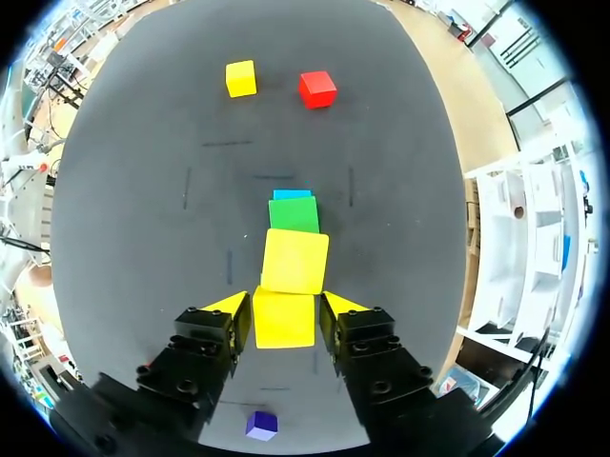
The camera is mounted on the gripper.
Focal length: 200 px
Operator: Before I do anything, I need to know how wide the block at x=295, y=254 is. Give it in cm.
Robot: 2.9 centimetres
Operator: How long would a straight line from the yellow cube at x=240, y=71 to the block at x=295, y=254 be, in cm?
Robot: 19.5 centimetres
Operator: So which is further, the red cube at x=316, y=86 or the block at x=295, y=254?
Robot: the red cube
